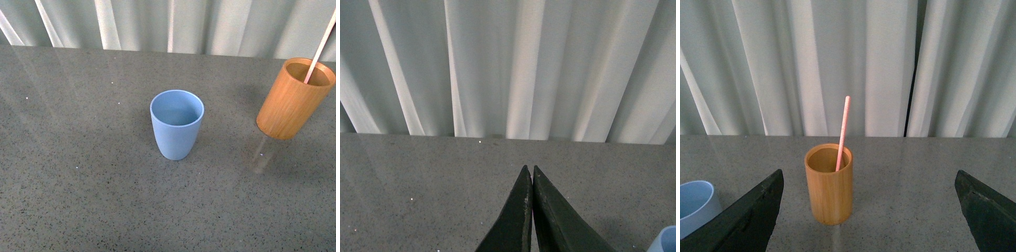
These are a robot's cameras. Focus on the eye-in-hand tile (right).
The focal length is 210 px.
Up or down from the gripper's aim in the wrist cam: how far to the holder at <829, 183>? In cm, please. 17 down
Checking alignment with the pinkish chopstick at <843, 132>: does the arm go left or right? left
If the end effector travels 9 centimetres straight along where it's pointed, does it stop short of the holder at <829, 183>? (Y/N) Y
